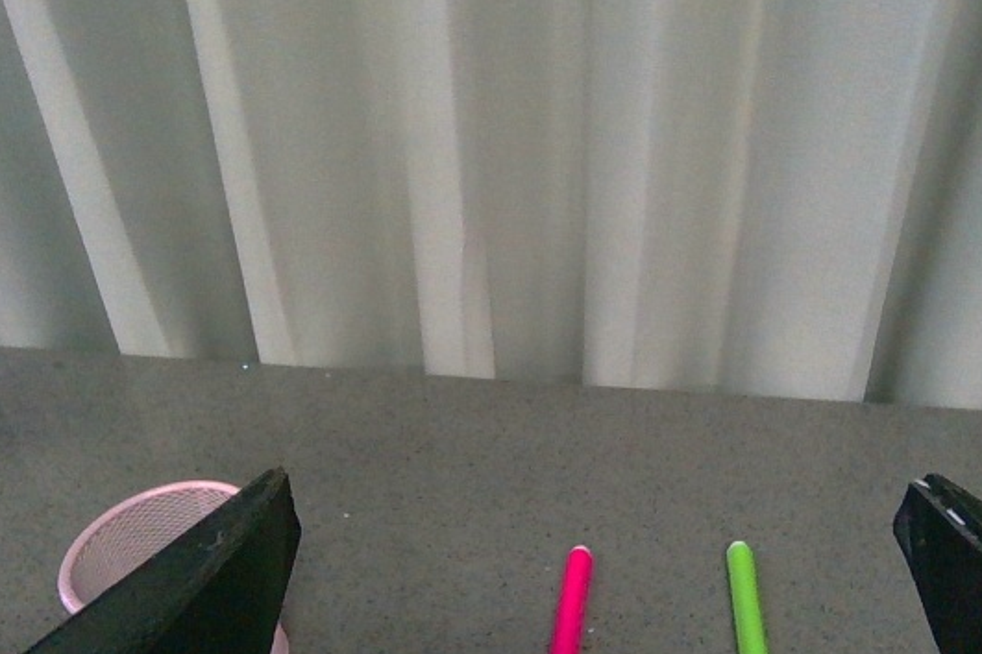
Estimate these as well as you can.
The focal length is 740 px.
If a tool must reach the pink cup at pixel <128, 545> from the side facing the green pen at pixel <748, 619>, is that left or right, from the camera's view?
=> right
If the pink pen at pixel <566, 619> tows the green pen at pixel <748, 619> behind it, which way is the pair heading in the image, left or right?
=> left
Which way would a fan aimed from the pink cup at pixel <128, 545> at the pink pen at pixel <566, 619> push the air, right or left as seen by the camera?
=> right
